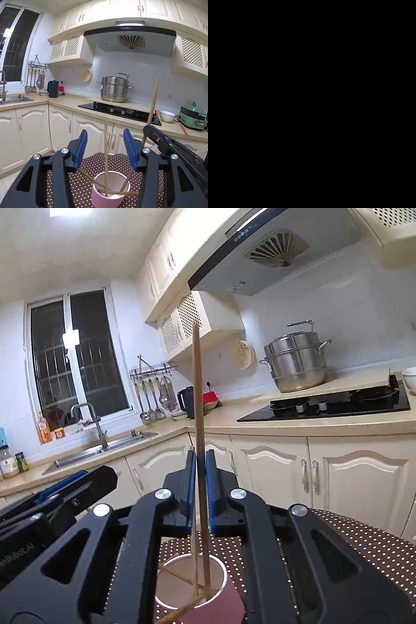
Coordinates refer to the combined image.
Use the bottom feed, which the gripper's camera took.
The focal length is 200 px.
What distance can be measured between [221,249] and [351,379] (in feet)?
2.601

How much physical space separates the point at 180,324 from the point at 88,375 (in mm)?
912

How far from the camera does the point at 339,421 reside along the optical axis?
500 millimetres

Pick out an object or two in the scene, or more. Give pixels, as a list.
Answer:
- pink cup (221,603)

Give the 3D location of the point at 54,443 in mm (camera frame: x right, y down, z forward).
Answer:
(-1225, 242, 1223)

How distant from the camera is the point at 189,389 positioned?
142.7 cm

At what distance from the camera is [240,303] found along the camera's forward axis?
1261 millimetres

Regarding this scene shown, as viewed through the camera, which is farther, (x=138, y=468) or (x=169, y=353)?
(x=169, y=353)

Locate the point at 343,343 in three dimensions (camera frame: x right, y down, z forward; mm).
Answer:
(722, -367, 811)

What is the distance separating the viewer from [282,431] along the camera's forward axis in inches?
25.84

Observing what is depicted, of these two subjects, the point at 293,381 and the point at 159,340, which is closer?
the point at 293,381

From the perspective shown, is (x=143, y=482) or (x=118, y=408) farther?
(x=118, y=408)

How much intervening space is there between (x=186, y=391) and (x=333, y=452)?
3.599 feet

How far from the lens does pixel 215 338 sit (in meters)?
1.367

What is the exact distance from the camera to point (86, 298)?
1409 mm

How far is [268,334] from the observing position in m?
1.183

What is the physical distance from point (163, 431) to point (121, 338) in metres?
0.966

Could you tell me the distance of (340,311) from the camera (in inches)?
29.44
